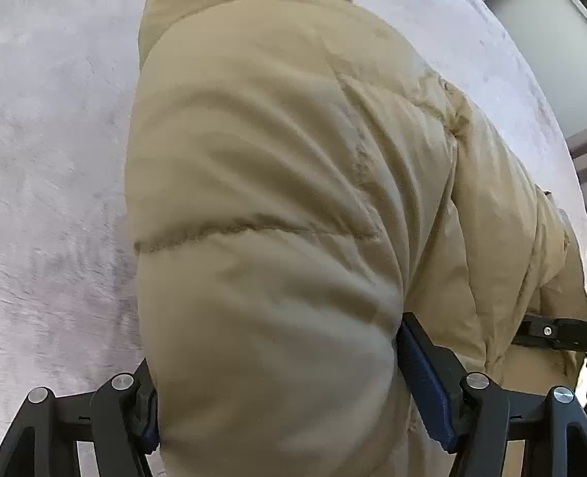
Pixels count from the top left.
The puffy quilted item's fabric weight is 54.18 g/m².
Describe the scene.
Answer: A close-up view shows a puffy, olive-beige quilted item with wrinkled, slightly shiny fabric and stitched seams. It lies on a pale grey surface with some speckled marks. Black gripper parts with small bolts are visible at the bottom and right edges.
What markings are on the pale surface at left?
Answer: Small brownish speckles
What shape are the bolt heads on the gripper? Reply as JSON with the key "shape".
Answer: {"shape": "round"}
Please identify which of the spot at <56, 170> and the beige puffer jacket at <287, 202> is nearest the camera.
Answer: the beige puffer jacket at <287, 202>
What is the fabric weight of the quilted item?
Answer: The quilted item's fabric weight is 54.18 g/m².
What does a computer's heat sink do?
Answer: Draws heat away from components
